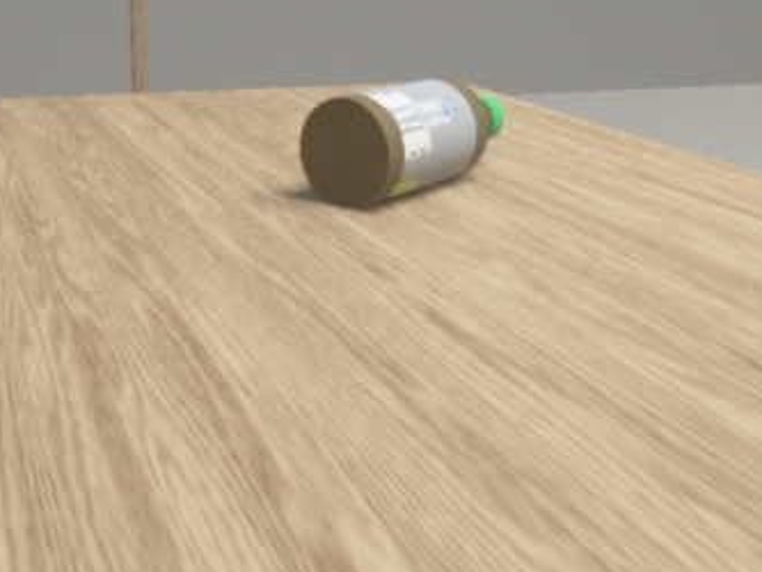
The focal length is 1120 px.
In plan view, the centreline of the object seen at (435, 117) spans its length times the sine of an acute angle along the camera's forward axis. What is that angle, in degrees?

55 deg

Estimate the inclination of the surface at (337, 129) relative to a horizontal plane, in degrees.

90 deg

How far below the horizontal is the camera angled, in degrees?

18 deg

